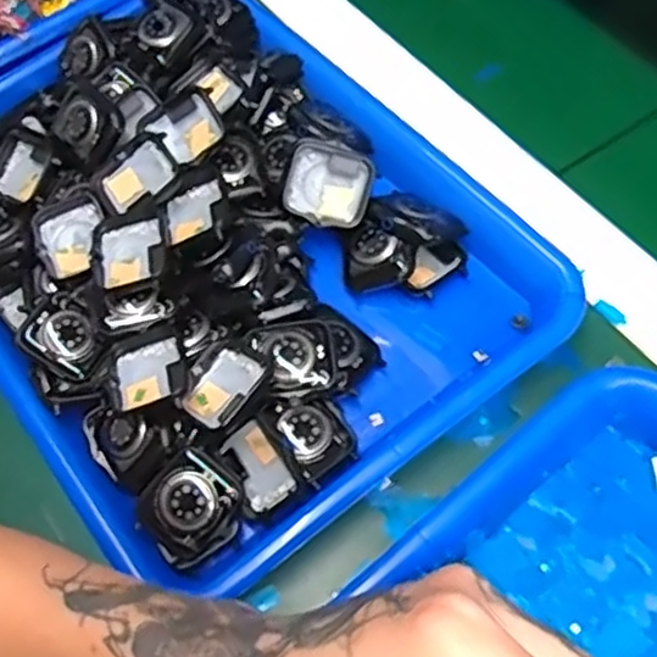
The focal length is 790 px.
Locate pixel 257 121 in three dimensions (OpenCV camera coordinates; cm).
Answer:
(-4.1, -11.6, 44.3)

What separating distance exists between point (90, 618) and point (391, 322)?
206mm

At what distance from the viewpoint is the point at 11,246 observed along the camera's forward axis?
380mm

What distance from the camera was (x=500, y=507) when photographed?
1.133 ft

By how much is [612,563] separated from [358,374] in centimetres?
13.1

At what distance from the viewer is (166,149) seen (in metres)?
0.401

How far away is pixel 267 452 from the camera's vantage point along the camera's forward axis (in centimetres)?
35.2

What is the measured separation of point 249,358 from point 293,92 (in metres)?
0.175

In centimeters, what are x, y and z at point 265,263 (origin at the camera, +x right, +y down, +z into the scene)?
(-3.1, -3.1, 37.8)

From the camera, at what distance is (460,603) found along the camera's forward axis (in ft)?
0.703

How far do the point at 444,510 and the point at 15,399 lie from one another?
0.203 metres

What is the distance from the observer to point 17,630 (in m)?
0.270

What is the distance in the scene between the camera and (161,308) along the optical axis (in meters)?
0.368

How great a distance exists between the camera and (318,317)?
0.377m

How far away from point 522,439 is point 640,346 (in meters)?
0.089

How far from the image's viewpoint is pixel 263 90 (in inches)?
17.10

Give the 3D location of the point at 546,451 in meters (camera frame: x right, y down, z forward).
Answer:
(0.092, 0.053, 0.352)

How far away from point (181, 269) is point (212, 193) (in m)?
0.047
